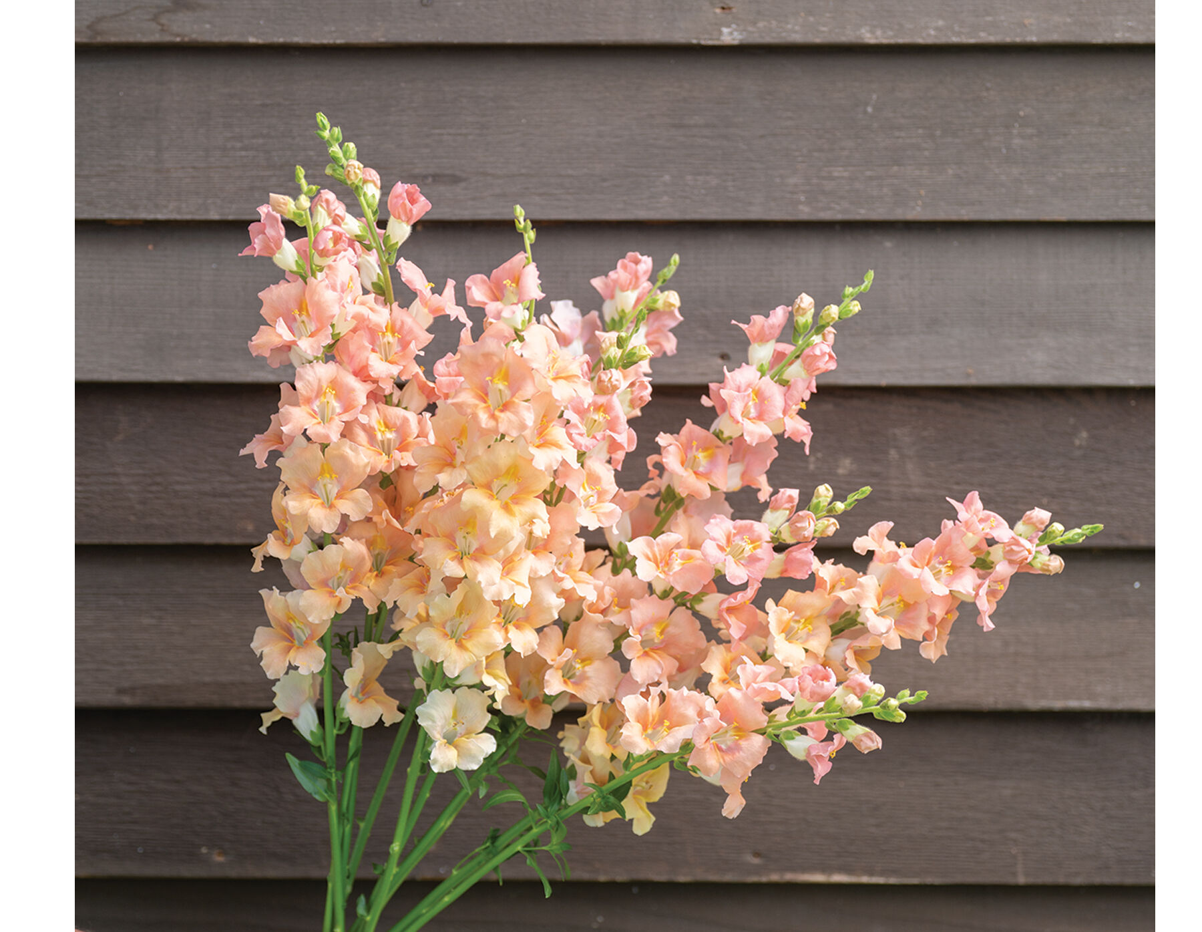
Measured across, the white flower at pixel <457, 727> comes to 1.9 inches.
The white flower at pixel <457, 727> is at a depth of 27.4 inches.
